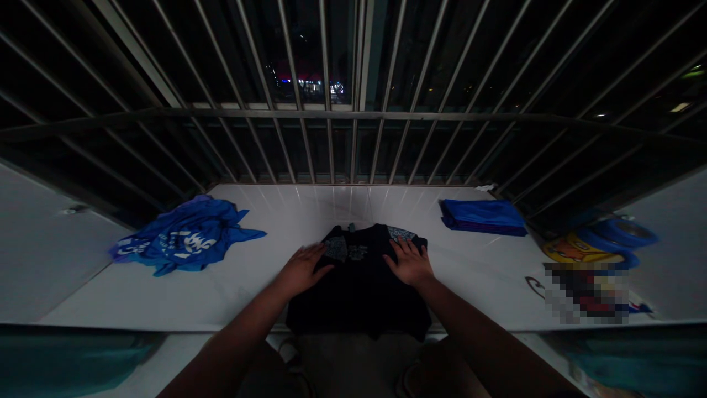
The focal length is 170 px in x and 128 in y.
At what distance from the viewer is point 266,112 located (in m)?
0.608

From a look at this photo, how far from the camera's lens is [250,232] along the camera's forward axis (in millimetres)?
618

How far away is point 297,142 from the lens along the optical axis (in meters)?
0.888

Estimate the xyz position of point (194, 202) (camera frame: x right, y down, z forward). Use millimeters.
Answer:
(-656, 49, 729)

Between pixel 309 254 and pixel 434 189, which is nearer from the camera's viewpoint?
pixel 309 254

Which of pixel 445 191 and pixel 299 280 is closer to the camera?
pixel 299 280

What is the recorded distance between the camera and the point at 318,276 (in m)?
0.445

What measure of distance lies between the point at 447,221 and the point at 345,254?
431 mm

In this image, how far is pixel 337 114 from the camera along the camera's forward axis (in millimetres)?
605

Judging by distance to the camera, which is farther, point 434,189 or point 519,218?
point 434,189

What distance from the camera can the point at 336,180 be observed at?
3.046 ft

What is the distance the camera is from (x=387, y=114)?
61.0 cm

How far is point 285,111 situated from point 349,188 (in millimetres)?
549

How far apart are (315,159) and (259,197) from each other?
1.496 feet

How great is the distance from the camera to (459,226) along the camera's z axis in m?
0.638

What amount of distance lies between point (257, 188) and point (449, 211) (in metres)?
0.973

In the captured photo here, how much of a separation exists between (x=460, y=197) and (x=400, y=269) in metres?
0.679

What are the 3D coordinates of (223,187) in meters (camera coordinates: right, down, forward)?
(-0.703, -0.045, 0.960)

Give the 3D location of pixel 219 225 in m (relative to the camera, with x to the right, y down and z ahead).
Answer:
(-0.448, 0.148, 0.597)

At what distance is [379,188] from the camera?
96.9 centimetres

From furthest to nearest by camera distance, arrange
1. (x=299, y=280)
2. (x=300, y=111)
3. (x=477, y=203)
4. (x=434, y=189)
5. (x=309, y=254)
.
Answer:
(x=434, y=189) → (x=477, y=203) → (x=300, y=111) → (x=309, y=254) → (x=299, y=280)

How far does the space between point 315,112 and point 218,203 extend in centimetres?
63.0

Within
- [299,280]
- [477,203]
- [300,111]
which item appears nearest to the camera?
[299,280]
